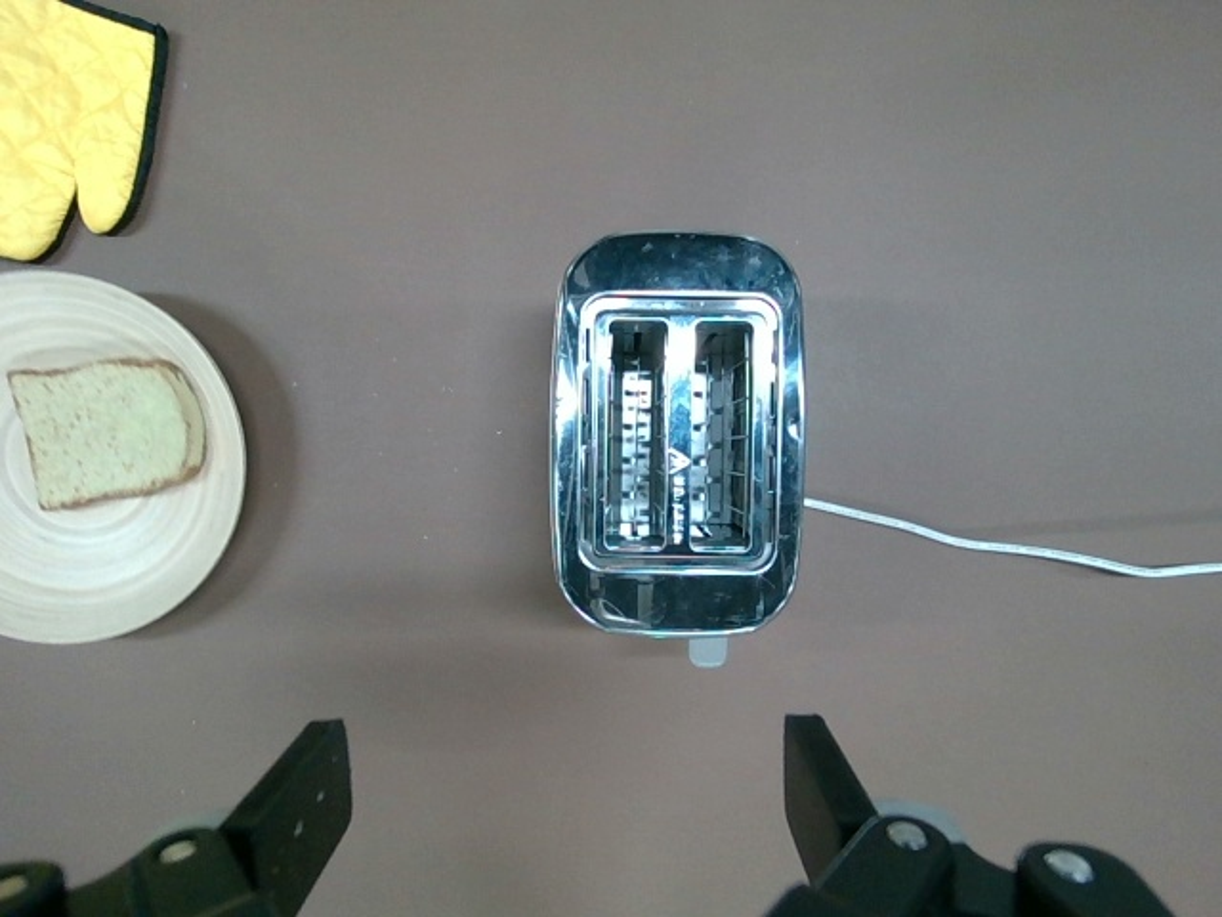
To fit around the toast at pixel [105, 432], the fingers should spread 0.154m.
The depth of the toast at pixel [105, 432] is 0.619m.
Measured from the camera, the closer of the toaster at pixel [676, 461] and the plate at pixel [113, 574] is the toaster.
